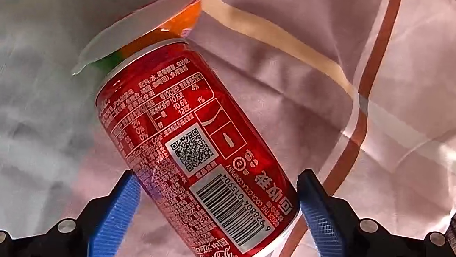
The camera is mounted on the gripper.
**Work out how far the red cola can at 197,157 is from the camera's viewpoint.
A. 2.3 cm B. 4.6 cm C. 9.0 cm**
C.

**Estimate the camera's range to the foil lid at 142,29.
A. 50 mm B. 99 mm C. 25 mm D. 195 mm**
B.

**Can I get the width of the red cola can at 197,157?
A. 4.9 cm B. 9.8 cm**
A.

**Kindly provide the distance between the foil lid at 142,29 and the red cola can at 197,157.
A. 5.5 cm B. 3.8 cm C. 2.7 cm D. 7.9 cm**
A.

